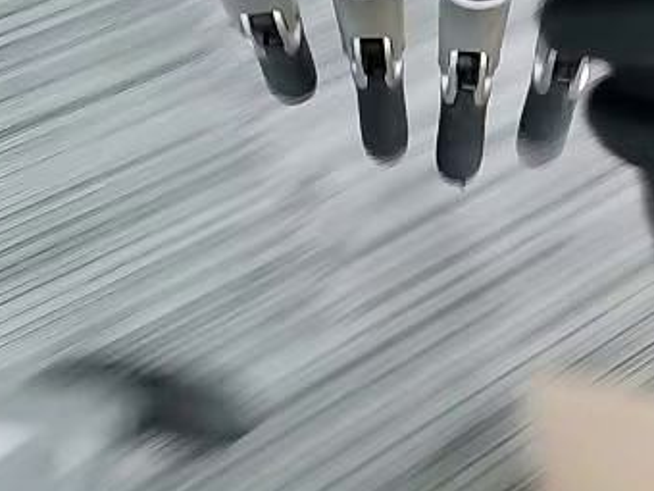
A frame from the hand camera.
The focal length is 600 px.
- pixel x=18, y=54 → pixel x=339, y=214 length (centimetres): 32.1
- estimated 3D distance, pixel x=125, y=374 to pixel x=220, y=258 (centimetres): 13.2
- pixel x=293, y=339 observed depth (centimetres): 59.4
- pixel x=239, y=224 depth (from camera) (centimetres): 60.2
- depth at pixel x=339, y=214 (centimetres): 61.2
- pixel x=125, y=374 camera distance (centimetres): 57.6
